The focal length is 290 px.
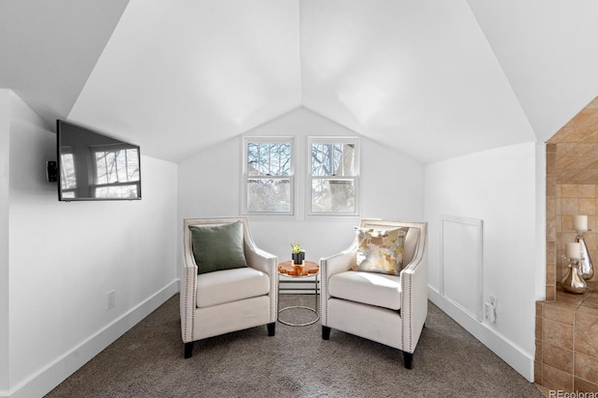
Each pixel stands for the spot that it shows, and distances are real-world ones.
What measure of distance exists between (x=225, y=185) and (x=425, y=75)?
2.44 m

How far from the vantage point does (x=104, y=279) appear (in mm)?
2207

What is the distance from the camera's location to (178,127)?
2561 mm

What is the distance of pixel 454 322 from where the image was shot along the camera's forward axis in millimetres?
2603

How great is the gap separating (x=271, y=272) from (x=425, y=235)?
1325mm

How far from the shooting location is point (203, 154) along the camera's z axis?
11.3 feet

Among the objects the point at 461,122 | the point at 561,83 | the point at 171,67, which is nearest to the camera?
the point at 561,83

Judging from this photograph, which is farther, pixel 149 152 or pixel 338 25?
pixel 149 152

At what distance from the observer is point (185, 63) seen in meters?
1.79

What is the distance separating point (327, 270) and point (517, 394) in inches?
53.4

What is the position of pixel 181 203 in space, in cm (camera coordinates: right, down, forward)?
(-141, 5, 344)

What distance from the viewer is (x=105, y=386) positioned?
69.0 inches

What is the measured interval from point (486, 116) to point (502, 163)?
0.42m

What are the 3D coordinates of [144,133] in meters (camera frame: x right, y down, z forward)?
(-1.26, -0.53, 2.35)

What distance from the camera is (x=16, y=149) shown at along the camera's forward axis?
5.06 ft

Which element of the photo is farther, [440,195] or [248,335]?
[440,195]

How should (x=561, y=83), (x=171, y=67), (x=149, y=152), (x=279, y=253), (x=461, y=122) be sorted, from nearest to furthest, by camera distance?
(x=561, y=83) → (x=171, y=67) → (x=461, y=122) → (x=149, y=152) → (x=279, y=253)

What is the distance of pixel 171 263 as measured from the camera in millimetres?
3331

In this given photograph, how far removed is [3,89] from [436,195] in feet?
11.4

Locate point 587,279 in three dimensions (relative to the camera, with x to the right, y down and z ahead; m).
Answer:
(2.16, 0.60, 2.13)

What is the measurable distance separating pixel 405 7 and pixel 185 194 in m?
2.90

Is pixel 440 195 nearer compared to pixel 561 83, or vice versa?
pixel 561 83

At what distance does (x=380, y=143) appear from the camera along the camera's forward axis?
3447 mm
